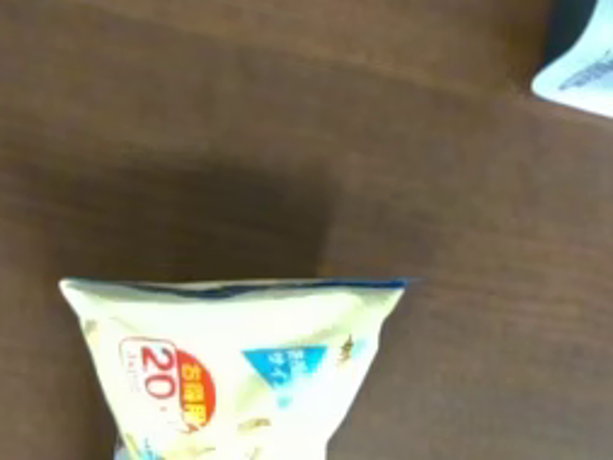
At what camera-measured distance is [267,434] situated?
28.3 centimetres

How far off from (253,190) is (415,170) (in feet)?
0.256

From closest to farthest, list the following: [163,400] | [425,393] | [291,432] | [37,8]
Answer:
[163,400]
[291,432]
[37,8]
[425,393]

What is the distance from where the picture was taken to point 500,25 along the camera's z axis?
0.387 m

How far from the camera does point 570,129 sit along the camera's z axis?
394 millimetres

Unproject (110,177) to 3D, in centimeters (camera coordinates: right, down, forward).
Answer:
(-8.5, -2.2, 33.9)

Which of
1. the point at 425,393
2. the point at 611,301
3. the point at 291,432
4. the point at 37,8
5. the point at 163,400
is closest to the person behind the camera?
the point at 163,400

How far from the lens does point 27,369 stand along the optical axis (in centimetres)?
32.7

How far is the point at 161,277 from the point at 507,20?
20.6 cm

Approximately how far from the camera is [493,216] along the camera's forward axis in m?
0.382

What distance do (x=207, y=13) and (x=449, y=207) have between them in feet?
0.468

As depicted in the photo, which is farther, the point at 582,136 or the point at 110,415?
the point at 582,136

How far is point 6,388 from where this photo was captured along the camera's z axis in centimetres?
32.5

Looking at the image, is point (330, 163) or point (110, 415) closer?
point (110, 415)

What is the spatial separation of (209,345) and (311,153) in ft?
0.385

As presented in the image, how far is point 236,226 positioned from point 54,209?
0.079 metres

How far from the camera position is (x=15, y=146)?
330mm

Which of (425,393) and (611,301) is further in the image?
(611,301)

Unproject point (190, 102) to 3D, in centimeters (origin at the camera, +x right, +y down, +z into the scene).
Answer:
(-5.2, -5.6, 34.9)

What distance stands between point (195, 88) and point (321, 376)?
14.1 cm

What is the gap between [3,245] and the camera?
327 mm

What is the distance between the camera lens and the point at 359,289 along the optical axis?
316mm

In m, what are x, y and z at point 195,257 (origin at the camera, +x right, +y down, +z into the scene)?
(-0.050, 0.013, 0.346)
